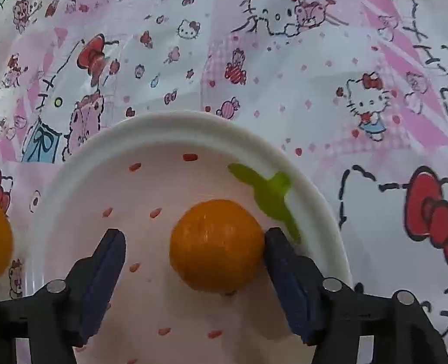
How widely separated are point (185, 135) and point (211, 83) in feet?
0.12

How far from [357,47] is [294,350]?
16.5cm

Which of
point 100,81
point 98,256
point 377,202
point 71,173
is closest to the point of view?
point 98,256

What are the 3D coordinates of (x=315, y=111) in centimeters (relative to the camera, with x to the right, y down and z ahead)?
(4.9, -3.6, 13.2)

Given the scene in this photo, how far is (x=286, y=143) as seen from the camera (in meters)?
0.14

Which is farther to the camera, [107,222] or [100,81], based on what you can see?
[100,81]

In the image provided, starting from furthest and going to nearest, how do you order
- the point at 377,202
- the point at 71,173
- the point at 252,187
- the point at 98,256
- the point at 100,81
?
the point at 100,81, the point at 71,173, the point at 252,187, the point at 377,202, the point at 98,256

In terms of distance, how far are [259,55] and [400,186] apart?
0.11m

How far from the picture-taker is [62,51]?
22.1 centimetres

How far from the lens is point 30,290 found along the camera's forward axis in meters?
0.14

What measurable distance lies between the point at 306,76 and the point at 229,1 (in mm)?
82

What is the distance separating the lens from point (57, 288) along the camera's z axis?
0.07 meters

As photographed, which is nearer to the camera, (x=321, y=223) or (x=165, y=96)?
(x=321, y=223)

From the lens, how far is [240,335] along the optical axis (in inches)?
4.87

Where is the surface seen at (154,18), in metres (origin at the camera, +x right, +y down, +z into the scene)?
(-0.051, -0.126, 0.175)

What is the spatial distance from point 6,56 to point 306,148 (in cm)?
38.0

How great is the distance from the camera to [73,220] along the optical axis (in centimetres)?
16.1

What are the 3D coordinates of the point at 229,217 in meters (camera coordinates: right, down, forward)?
(0.002, 0.015, 0.116)

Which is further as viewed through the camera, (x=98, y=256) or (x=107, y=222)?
(x=107, y=222)

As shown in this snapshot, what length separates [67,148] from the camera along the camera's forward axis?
18.3 centimetres

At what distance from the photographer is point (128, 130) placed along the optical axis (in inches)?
5.85

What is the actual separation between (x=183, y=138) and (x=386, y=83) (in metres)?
0.12

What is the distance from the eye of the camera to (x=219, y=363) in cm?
12.2
